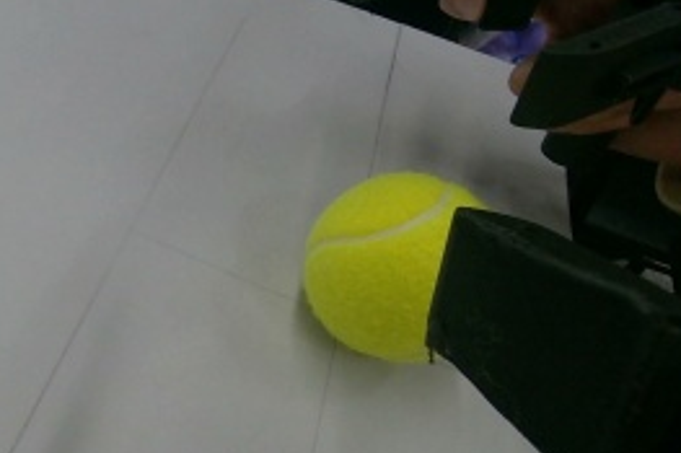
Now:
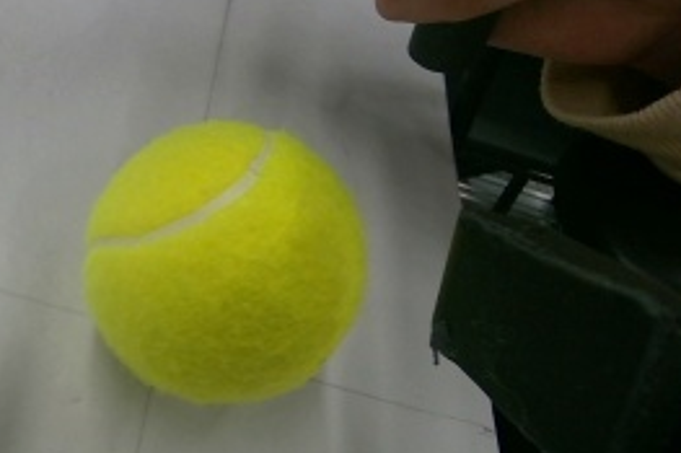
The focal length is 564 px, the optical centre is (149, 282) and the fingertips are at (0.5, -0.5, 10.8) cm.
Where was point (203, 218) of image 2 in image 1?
[407, 228]
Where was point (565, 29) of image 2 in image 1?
[678, 143]
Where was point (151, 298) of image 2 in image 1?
[367, 275]
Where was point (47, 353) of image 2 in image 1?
[262, 319]
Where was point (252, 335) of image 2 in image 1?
[415, 315]
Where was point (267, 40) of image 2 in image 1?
[422, 121]
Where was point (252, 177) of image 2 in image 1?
[440, 207]
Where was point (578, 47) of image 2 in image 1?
out of view
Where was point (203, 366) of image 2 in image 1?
[378, 333]
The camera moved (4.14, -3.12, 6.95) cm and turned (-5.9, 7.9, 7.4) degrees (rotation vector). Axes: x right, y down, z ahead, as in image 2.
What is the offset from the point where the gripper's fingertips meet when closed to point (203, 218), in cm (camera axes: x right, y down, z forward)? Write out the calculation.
Match in image 1: (407, 228)
Lens distortion: small
Corrected for the turn = (407, 228) rotated by (5.9, -7.9, -7.4) degrees = (309, 146)
Shift in x = 309 - 203 = 106 px
Pixels from centre = 309 - 149 = 160 px
Depth = (focal length · move right - pixels from centre · move ahead) / shift = (564 · 4.14 - 160 · 6.95) / 106 = (2334.96 - 1112) / 106 = 1222.96 / 106 = 11.5 cm
Right of the camera = (x - centre x) · depth / focal length = (203 - 149) · 11.5 / 564 = 1.1 cm
Down from the camera = (y - centre y) · depth / focal length = (218 - 282) · 11.5 / 564 = -1.3 cm
From the fingertips = (right, down, depth) - fingertips = (1.1, -1.3, 11.5) - (0.5, -0.5, 10.8) = (0.6, -0.8, 0.7) cm
Between the fingers? maybe
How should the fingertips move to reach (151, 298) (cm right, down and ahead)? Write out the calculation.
Match in image 1: (367, 275)
Lens distortion: small
Corrected for the turn = (367, 275) rotated by (5.9, -7.9, -7.4) degrees = (277, 196)
Shift in x = 277 - 151 = 126 px
Pixels from centre = 277 - 149 = 128 px
Depth = (focal length · move right - pixels from centre · move ahead) / shift = (564 · 4.14 - 128 · 6.95) / 126 = (2334.96 - 889.6) / 126 = 1445.36 / 126 = 11.5 cm
Right of the camera = (x - centre x) · depth / focal length = (151 - 149) · 11.5 / 564 = 0.0 cm
Down from the camera = (y - centre y) · depth / focal length = (298 - 282) · 11.5 / 564 = 0.3 cm
From the fingertips = (right, down, depth) - fingertips = (0.0, 0.3, 11.5) - (0.5, -0.5, 10.8) = (-0.5, 0.8, 0.7) cm
Between the fingers? yes
